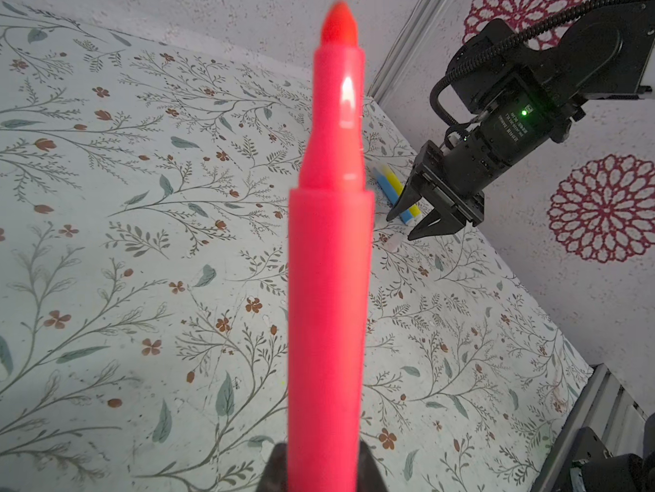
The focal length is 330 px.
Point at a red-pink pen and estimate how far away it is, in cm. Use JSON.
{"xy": [329, 200], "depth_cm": 5.3}
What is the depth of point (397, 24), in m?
0.735
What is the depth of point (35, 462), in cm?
18.5
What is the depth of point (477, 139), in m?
0.351
